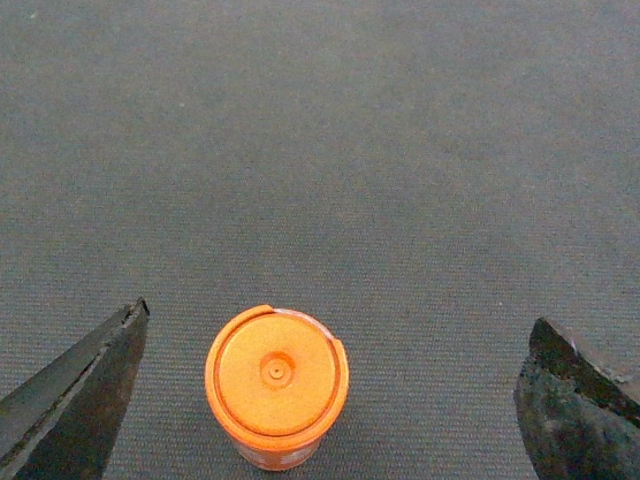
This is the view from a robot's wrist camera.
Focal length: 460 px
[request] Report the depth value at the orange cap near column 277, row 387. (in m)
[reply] approx. 0.142m
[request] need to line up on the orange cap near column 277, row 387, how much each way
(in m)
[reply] left by 0.010m; down by 0.047m
